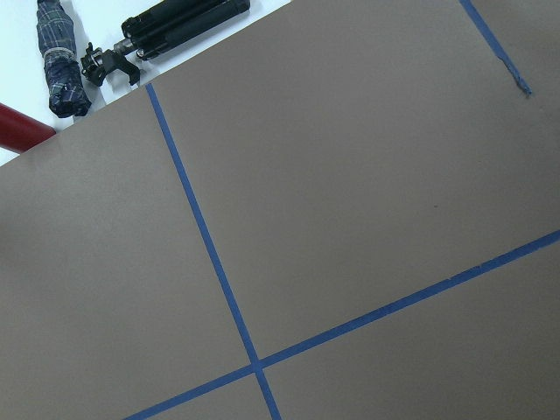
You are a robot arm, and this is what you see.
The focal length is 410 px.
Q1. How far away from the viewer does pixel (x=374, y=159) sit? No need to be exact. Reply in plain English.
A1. Relative to the camera, pixel (x=374, y=159) sits at a depth of 47 centimetres.

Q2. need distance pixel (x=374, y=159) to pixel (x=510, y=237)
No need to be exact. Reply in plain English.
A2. Measured point to point, pixel (x=374, y=159) and pixel (x=510, y=237) are 17 centimetres apart.

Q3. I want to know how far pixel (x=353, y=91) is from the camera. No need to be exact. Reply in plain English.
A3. Seen from the camera, pixel (x=353, y=91) lies at a depth of 49 centimetres.

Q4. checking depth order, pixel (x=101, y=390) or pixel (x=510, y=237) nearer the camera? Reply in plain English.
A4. When pixel (x=101, y=390) and pixel (x=510, y=237) are compared by distance to the camera, the closer is pixel (x=510, y=237).

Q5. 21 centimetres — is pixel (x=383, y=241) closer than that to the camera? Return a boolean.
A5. false

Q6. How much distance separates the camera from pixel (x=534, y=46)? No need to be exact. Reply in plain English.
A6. Measured from the camera, pixel (x=534, y=46) is 45 centimetres away.

